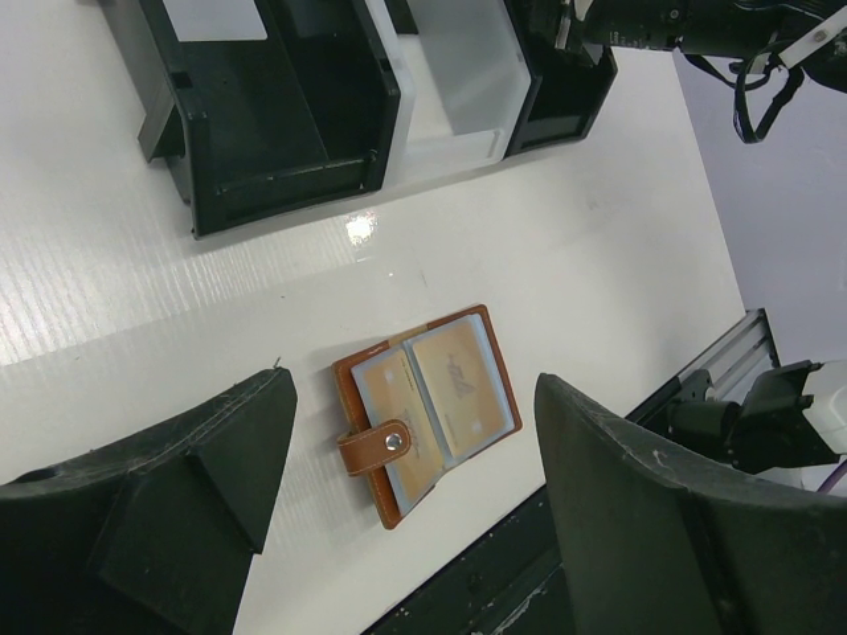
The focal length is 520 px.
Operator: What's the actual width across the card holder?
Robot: Maybe 0.101 meters.
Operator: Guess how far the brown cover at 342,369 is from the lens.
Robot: Looks like 0.303 meters.
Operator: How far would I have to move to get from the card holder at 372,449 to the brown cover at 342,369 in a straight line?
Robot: Around 0.049 meters.
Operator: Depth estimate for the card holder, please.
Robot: About 0.287 meters from the camera.
